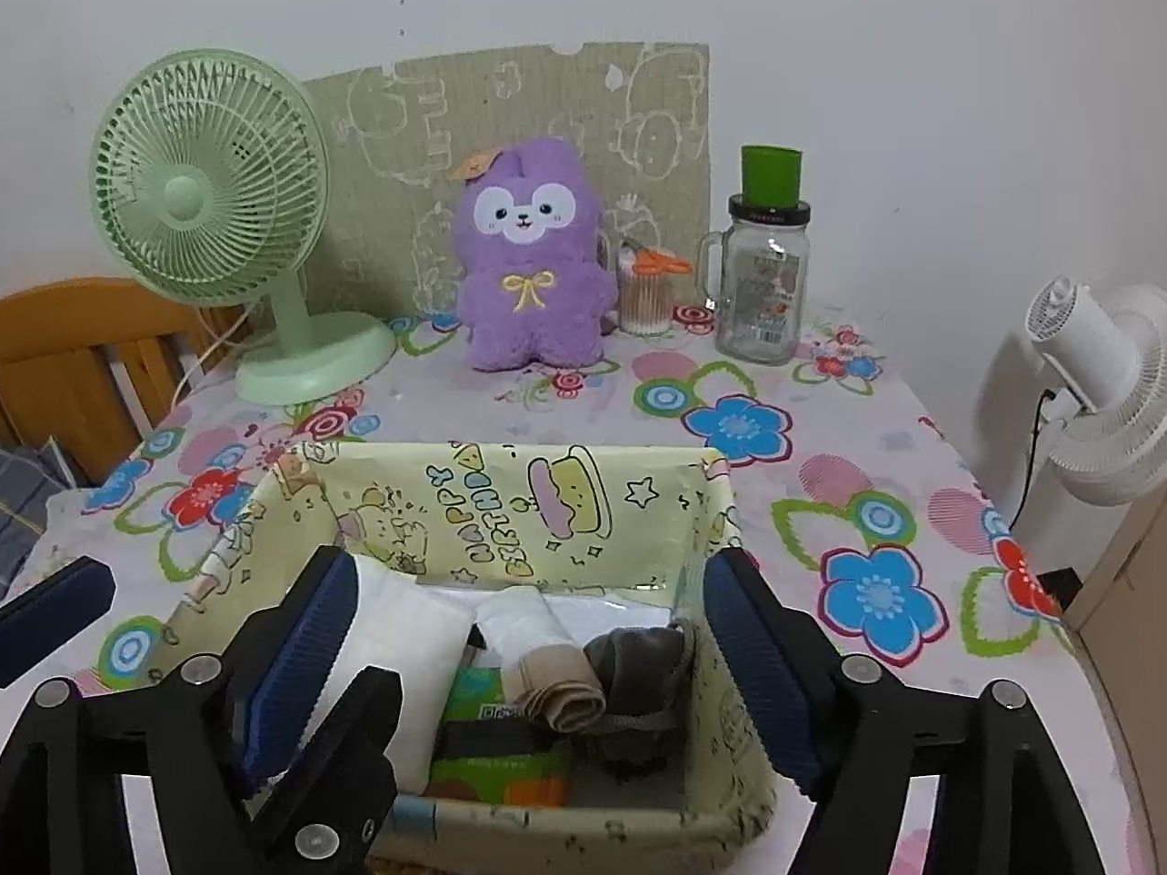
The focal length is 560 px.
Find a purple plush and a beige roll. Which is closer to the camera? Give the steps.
Purple plush: at (528, 259), depth ≈ 45.7 cm
Beige roll: at (560, 688), depth ≈ 16.9 cm
Comparison: 16.9 < 45.7
Answer: beige roll
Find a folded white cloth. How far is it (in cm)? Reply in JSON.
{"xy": [415, 641], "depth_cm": 20.8}
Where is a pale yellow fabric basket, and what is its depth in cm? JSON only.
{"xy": [514, 455], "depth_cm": 22.8}
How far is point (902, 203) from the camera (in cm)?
49.2
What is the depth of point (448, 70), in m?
0.477
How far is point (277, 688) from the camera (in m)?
0.073
